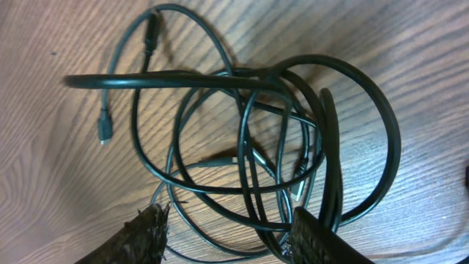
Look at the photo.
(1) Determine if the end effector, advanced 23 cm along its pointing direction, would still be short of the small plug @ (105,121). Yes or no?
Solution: no
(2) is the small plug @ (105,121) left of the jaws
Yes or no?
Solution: yes
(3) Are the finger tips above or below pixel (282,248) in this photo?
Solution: above
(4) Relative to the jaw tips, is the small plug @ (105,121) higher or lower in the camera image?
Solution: higher
